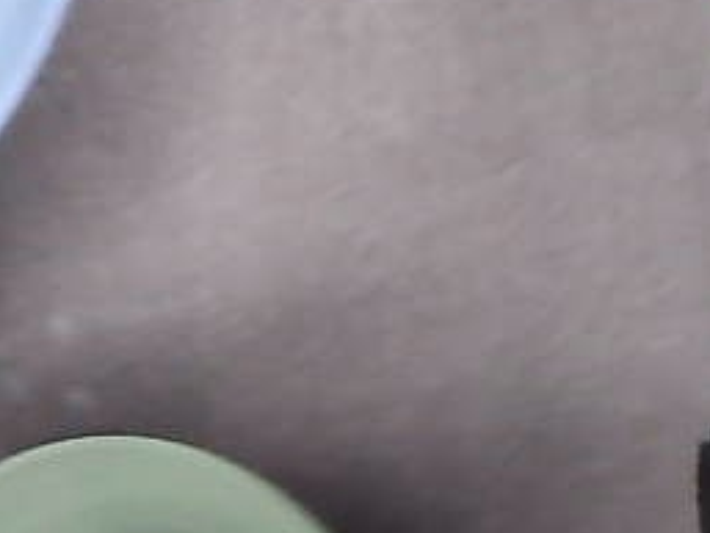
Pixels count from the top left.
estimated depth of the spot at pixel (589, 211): 35cm
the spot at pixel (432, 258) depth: 36cm
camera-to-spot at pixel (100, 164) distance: 41cm
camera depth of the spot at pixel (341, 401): 37cm
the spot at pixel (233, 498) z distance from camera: 35cm
